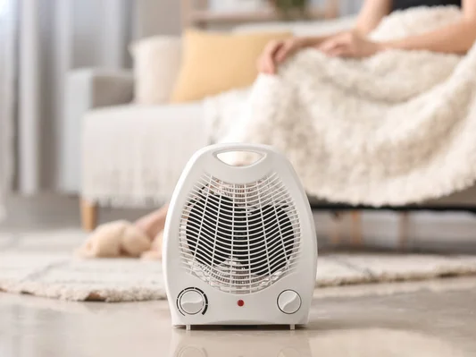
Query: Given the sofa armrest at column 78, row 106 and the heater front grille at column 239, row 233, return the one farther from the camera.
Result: the sofa armrest
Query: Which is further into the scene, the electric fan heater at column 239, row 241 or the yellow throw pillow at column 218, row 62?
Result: the yellow throw pillow
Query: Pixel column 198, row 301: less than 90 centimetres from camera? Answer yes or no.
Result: no
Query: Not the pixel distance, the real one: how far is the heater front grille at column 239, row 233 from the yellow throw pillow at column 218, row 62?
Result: 181 centimetres
